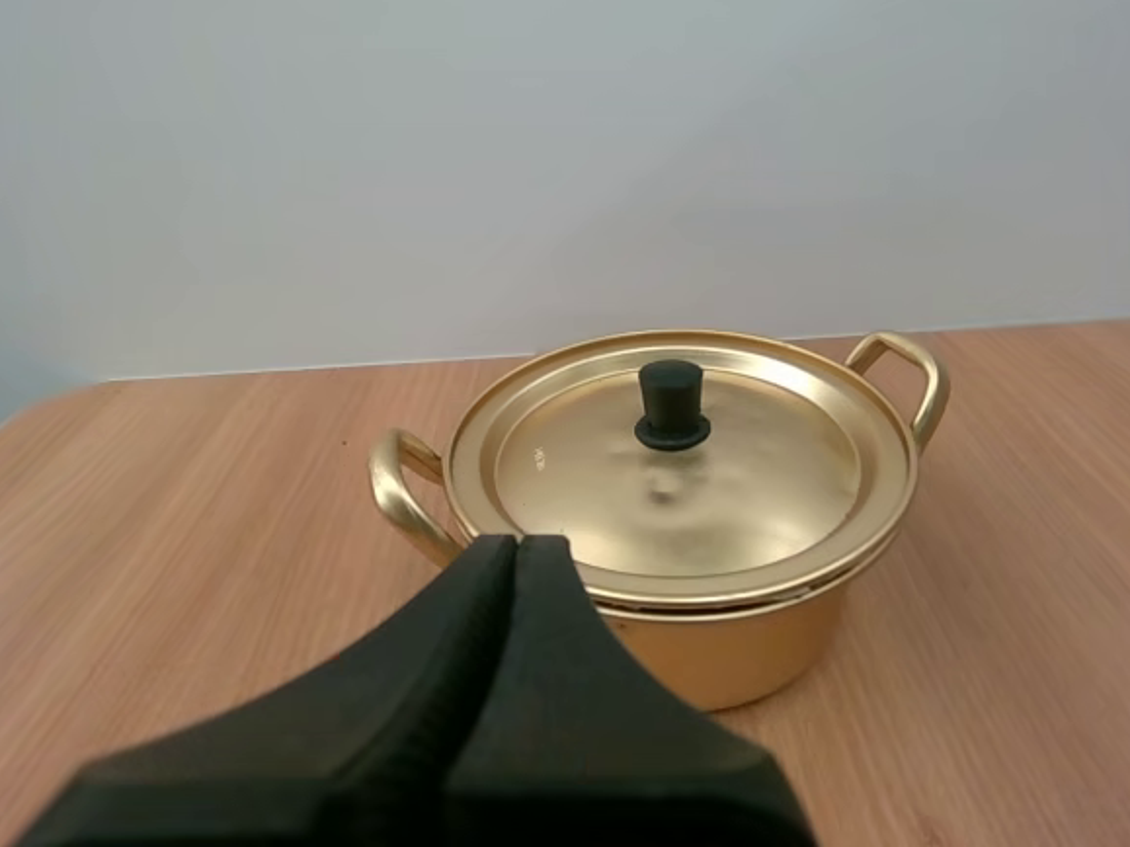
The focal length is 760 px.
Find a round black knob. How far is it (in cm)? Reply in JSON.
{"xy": [674, 426], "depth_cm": 27.0}
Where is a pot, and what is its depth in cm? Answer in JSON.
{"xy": [726, 477], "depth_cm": 25.6}
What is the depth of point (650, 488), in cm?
25.3
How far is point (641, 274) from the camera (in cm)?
48.0
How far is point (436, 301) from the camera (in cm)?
48.3
